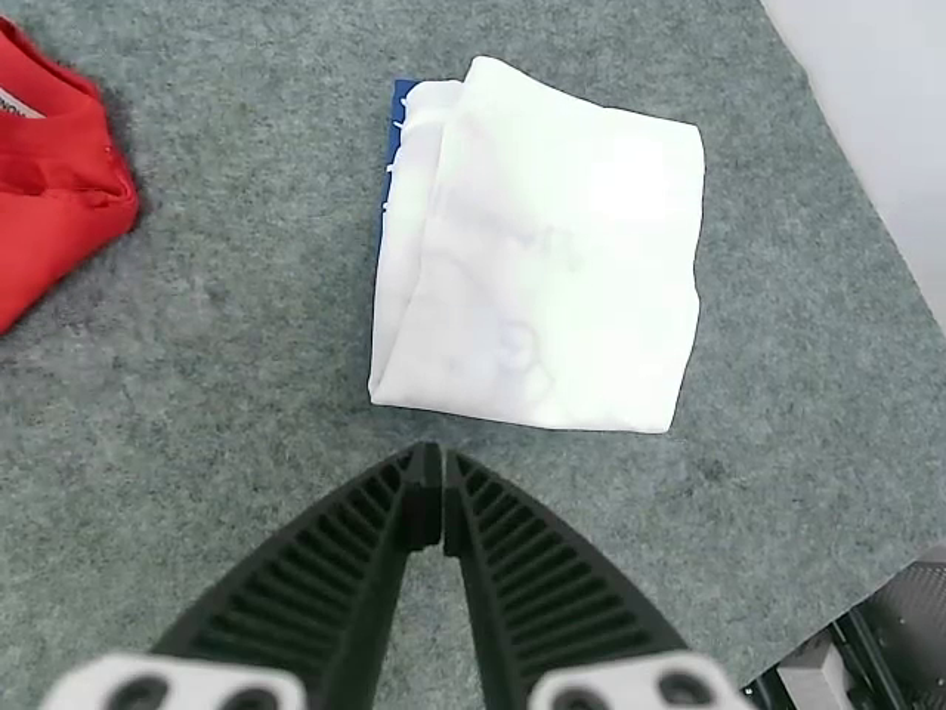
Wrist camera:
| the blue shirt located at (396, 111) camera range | 34.7 cm |
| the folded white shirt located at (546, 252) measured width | 14.9 cm |
